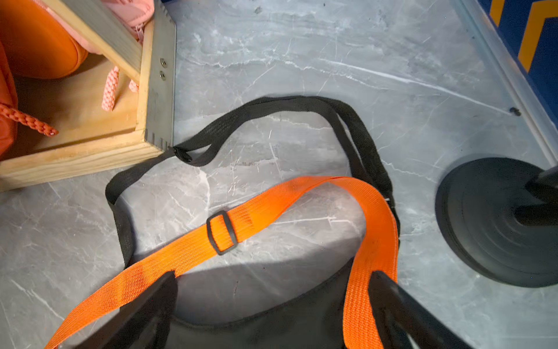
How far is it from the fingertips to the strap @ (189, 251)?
around 178 mm

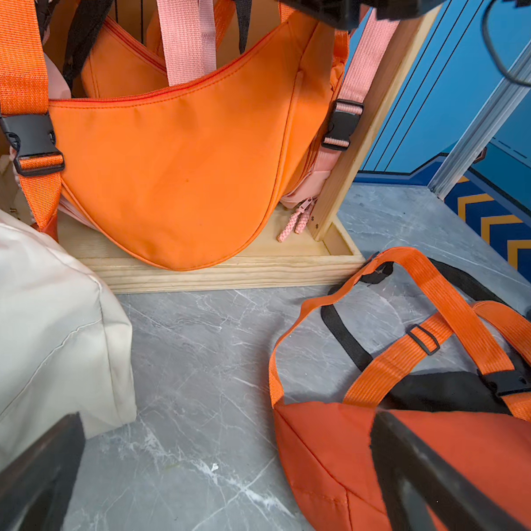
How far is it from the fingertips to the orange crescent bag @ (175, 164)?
around 235 mm

